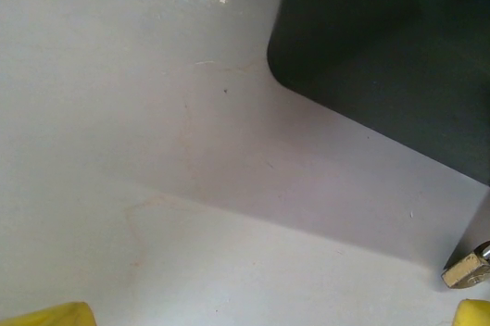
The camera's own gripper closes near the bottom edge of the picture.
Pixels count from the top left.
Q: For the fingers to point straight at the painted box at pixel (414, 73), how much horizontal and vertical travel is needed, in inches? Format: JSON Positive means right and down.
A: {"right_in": 1.5, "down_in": -2.2}
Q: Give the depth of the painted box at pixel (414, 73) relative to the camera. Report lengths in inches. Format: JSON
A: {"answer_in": 3.9}
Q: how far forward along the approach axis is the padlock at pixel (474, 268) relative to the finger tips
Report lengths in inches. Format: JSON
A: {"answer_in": 2.6}
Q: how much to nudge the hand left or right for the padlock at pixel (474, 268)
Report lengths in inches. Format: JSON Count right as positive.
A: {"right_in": 3.7}
